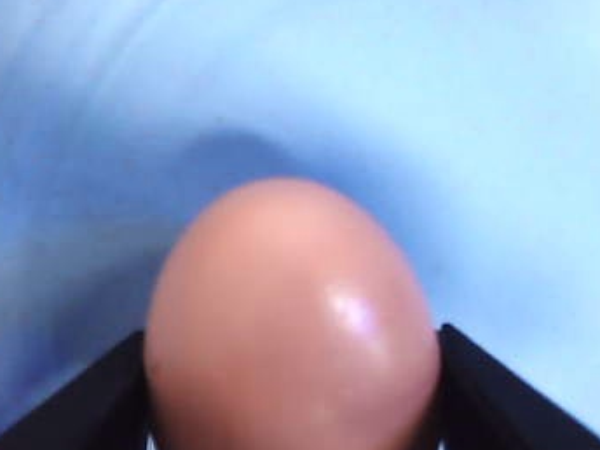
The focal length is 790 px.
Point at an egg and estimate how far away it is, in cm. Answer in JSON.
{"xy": [292, 360], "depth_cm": 10.1}
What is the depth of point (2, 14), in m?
0.142
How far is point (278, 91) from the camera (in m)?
0.156
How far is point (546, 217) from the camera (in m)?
0.158
